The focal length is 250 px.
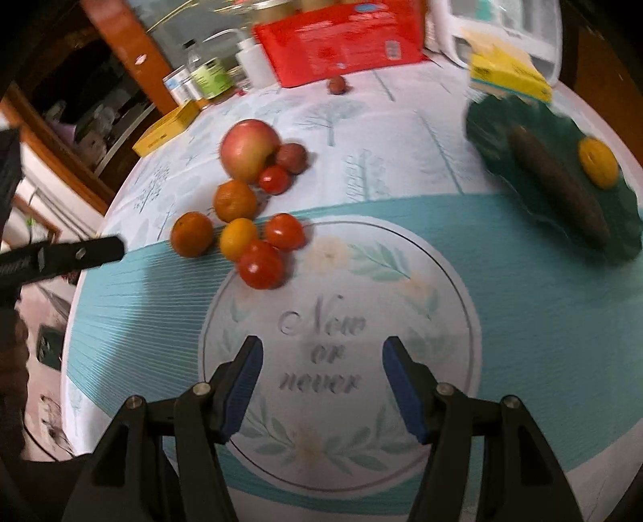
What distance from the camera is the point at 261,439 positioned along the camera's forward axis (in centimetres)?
13.6

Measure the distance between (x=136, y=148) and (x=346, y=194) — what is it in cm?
63.3

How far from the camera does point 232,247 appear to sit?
0.179 m

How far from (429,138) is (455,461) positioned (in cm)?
26.3

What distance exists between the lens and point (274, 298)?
0.178 metres

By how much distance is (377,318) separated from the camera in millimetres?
151

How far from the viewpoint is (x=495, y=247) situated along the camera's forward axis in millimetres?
145

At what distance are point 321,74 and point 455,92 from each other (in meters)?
0.234

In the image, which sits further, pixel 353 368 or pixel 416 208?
pixel 416 208

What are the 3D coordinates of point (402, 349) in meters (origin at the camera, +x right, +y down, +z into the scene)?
(0.035, 0.032, 0.101)

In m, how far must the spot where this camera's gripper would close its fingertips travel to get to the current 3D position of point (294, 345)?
0.036

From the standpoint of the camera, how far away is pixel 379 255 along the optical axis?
0.169 meters

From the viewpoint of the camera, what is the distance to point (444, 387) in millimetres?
74

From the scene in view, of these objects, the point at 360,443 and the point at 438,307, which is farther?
the point at 438,307

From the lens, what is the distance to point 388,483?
104 millimetres

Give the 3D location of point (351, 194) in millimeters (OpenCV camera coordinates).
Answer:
(25, -70, 199)

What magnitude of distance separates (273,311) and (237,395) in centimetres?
9.7

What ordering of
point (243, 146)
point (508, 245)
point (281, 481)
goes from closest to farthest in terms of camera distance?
point (281, 481) → point (508, 245) → point (243, 146)

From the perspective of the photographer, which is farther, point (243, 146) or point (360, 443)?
point (243, 146)

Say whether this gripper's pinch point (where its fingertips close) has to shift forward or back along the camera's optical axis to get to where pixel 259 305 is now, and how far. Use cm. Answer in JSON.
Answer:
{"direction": "forward", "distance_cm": 4.9}

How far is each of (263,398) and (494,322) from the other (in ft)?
0.527

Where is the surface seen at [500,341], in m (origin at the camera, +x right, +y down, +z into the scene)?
(0.112, 0.041, 0.120)

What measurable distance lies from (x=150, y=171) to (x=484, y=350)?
60.1 centimetres

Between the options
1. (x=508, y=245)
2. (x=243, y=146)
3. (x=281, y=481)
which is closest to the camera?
(x=281, y=481)

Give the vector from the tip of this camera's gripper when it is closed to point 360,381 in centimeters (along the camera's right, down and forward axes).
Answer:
(2.2, 2.7, 0.8)

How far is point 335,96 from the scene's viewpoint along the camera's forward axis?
293 mm

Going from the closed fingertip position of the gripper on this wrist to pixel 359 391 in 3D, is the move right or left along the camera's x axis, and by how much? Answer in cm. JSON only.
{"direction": "right", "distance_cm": 2.1}
